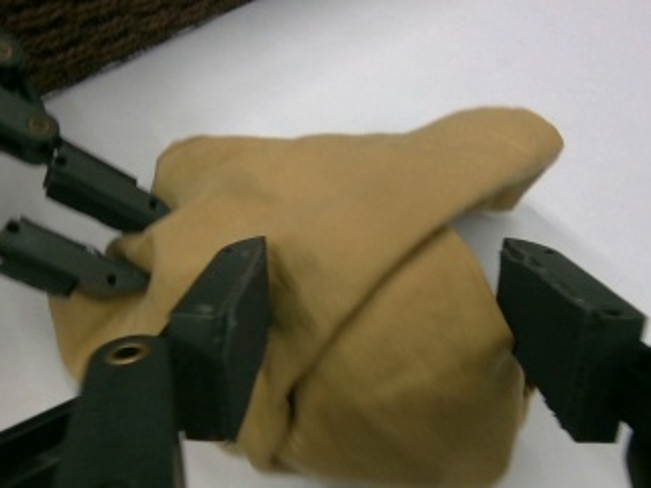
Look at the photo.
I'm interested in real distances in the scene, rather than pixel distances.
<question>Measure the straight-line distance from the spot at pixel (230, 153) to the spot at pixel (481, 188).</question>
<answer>Approximately 7.2 centimeters.</answer>
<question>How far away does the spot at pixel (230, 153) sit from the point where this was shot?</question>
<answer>The spot at pixel (230, 153) sits about 13.1 centimeters away.</answer>
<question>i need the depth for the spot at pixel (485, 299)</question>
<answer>The depth is 8.7 centimeters.</answer>
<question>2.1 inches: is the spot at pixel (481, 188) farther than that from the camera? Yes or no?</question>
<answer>yes</answer>
